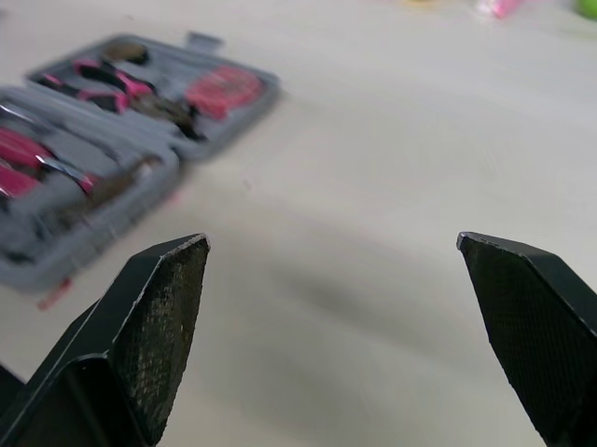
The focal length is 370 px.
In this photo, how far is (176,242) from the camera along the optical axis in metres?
0.087

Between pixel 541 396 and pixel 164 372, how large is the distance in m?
0.072

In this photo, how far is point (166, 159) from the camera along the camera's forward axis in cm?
24.1

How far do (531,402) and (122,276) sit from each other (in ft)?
0.273

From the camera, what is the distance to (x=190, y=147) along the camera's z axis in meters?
0.254

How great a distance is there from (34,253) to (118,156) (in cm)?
8.6

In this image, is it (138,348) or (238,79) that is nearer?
(138,348)

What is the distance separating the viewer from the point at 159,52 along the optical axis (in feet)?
1.204

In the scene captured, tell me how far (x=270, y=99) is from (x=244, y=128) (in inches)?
1.54

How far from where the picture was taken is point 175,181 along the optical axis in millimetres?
243

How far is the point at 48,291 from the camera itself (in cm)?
19.4

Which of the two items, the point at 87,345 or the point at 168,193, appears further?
the point at 168,193

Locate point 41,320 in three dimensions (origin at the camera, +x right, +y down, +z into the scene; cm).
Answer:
(-12.8, 5.0, 18.2)

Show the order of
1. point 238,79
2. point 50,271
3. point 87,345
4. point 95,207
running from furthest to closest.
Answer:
point 238,79 → point 95,207 → point 50,271 → point 87,345

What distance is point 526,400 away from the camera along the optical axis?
0.072 meters

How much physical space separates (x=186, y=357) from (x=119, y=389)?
2.4 centimetres

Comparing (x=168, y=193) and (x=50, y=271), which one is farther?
(x=168, y=193)

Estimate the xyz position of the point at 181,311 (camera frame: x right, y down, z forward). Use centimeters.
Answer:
(-2.5, 2.0, 8.0)

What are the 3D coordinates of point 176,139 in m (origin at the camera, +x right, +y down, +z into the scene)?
(-0.085, -0.059, 0.260)

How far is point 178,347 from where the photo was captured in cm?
7.6

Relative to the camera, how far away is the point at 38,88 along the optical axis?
1.002ft

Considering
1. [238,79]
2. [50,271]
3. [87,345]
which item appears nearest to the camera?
[87,345]
